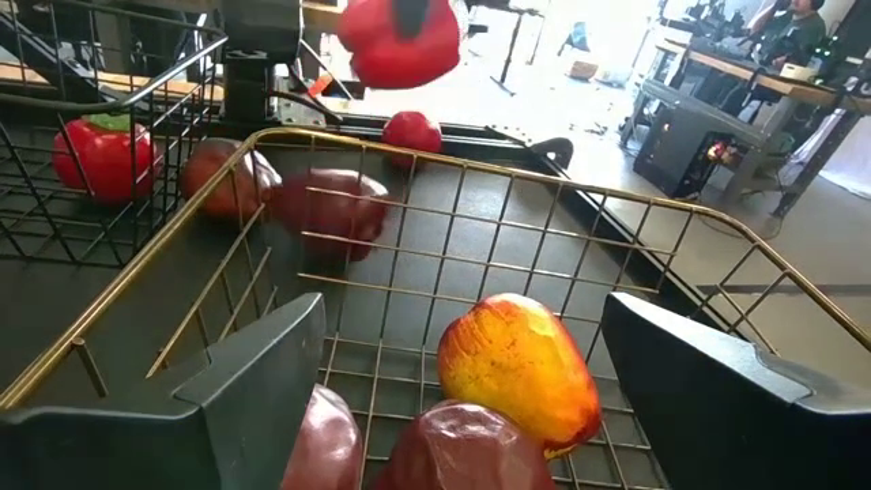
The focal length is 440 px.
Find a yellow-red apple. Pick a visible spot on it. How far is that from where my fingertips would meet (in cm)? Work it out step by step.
Where the fingertips would meet: at (479, 322), depth: about 10.9 cm
Yellow-red apple: at (512, 366), depth: about 21.4 cm
Forward = object depth - fingertip depth = 21.4 - 10.9 = 10.5 cm
Right of the fingertips: about 2.6 cm
Down from the fingertips: about 4.0 cm
Straight-line distance = sqrt(forward^2 + right^2 + down^2) = sqrt(10.5^2 + 2.6^2 + 4.0^2) = 11.5 cm
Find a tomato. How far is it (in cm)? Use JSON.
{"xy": [98, 131], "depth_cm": 35.7}
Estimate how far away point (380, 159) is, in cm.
56.9
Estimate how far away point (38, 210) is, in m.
0.35
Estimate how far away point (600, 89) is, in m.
3.95
